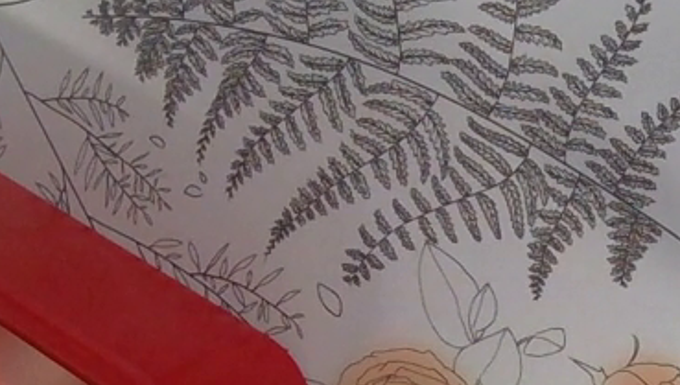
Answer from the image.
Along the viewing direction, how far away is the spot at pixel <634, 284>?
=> 6.5 in
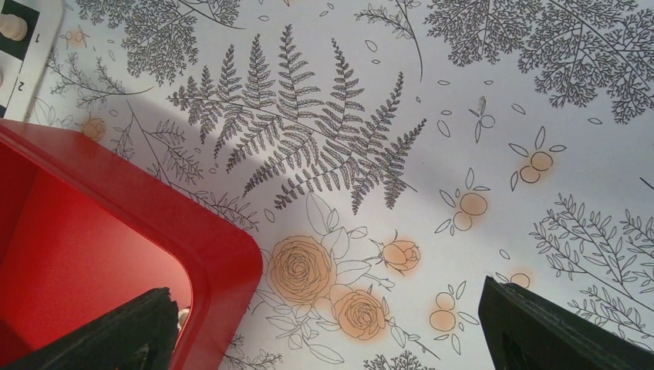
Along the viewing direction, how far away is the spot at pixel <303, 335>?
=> 7.4 in
